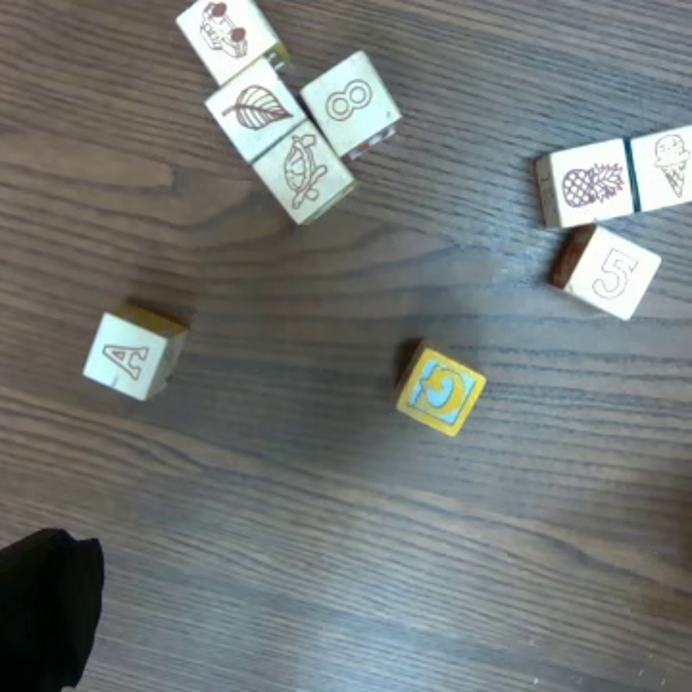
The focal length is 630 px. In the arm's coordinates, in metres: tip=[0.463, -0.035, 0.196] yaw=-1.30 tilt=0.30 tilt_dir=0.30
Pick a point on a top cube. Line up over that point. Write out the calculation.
Top cube: pixel (220, 39)
Where the gripper would land: (388, 354)
Error right in the image ≈ -0.068 m
Error up in the image ≈ 0.130 m
Image right, in the arm's axes = (cos(yaw), sin(yaw)) = (cos(-1.30), sin(-1.30)) = (0.267, -0.964)
Image up, in the arm's axes = (-sin(yaw), cos(yaw)) = (0.964, 0.267)
Move = error right × image right + error up × image up = -0.068 × (0.267, -0.964) + 0.130 × (0.964, 0.267) = (0.107, 0.100) m
New position = tip + move = (0.463, -0.035) + (0.107, 0.100) = (0.570, 0.065) m
Distance to move = √(0.107² + 0.100²) = 0.146 m
Lined up before the move (within 0.02 m)? 0.146 ≥ 0.02, so no
